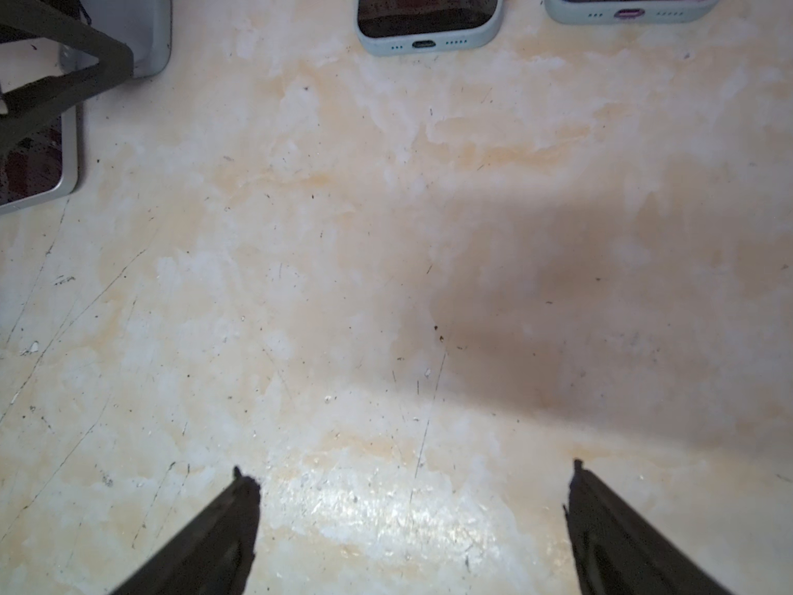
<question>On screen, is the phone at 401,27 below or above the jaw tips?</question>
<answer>Above</answer>
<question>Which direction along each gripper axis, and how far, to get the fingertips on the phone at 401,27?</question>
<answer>0.3 cm to the left, 12.4 cm up, 14.8 cm forward</answer>
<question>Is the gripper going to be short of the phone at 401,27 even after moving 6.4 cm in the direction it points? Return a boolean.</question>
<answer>True</answer>
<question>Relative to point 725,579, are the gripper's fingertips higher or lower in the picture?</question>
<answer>Higher</answer>
